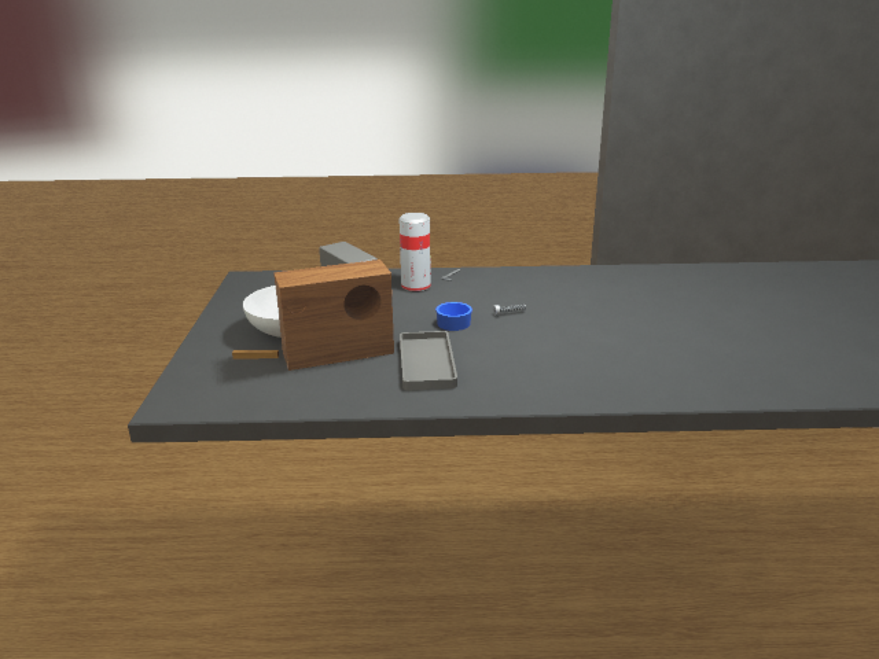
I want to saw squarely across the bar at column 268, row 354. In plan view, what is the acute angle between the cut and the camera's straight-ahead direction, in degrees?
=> About 0°
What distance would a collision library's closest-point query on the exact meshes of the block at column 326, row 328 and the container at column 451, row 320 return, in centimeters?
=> About 9 centimeters
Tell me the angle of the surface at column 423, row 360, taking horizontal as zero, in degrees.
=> About 0°
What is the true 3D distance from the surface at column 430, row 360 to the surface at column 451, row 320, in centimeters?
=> About 11 centimeters
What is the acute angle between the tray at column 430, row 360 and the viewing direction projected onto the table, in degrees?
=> About 4°
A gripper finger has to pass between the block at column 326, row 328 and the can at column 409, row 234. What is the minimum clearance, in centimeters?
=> About 18 centimeters
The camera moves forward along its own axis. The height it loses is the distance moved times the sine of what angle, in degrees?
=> About 25°
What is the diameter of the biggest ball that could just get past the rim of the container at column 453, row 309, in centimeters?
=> About 5 centimeters
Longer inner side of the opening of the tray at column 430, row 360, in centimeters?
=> About 15 centimeters
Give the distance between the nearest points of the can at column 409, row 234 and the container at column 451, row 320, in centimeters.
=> About 12 centimeters
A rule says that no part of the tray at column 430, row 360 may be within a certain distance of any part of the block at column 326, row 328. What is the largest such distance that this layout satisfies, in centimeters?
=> About 1 centimeter
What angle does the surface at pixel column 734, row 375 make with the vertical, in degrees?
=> About 90°
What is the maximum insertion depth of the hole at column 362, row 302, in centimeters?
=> About 6 centimeters
